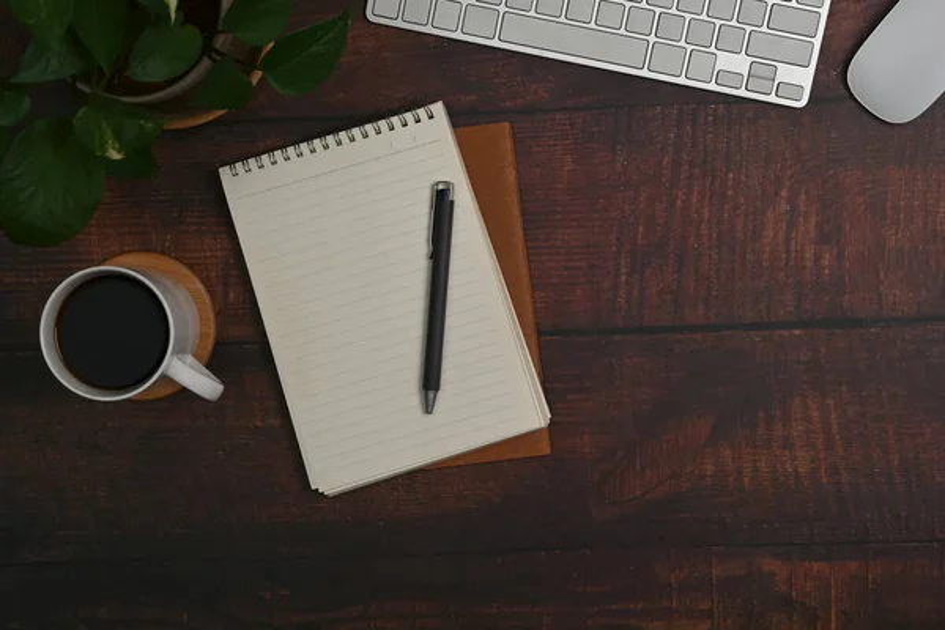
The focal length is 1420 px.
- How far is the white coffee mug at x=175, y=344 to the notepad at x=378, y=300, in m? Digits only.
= 0.130
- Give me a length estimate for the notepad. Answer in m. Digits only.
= 0.220
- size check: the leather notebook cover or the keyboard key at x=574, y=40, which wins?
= leather notebook cover
